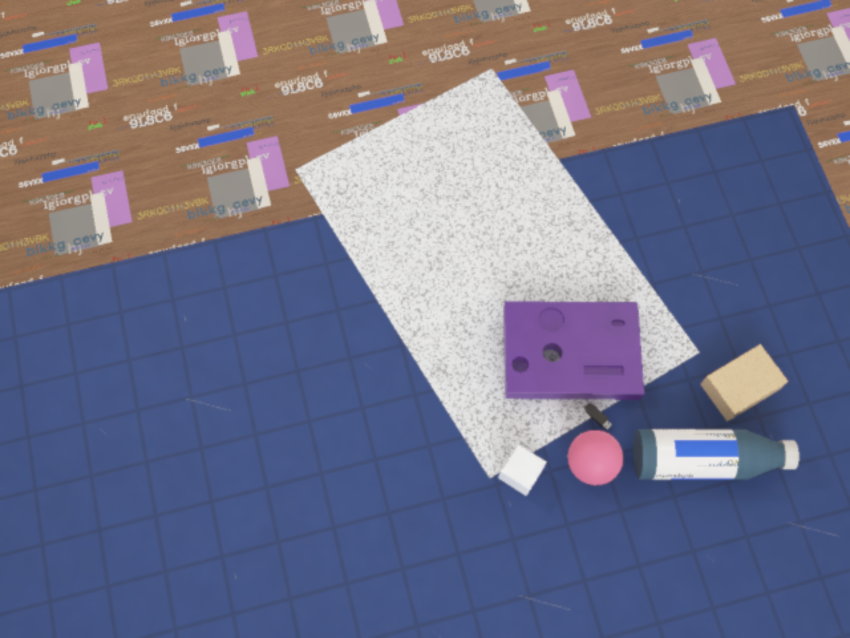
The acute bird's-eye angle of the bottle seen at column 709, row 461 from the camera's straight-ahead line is 89°.
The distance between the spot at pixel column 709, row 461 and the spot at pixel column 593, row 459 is 12.2 cm.
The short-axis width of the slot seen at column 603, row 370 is 1.1 cm.
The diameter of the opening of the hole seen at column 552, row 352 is 2.2 cm.
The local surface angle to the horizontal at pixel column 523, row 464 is 0°.
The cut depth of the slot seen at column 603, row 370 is 0.6 cm.
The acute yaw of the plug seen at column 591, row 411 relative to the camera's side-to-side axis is 46°.
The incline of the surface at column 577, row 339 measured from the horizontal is 0°.
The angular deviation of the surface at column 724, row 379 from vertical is 90°.
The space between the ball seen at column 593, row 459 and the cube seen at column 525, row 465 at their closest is 2.4 cm.
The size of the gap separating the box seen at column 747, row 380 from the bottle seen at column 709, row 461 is 1.7 cm.
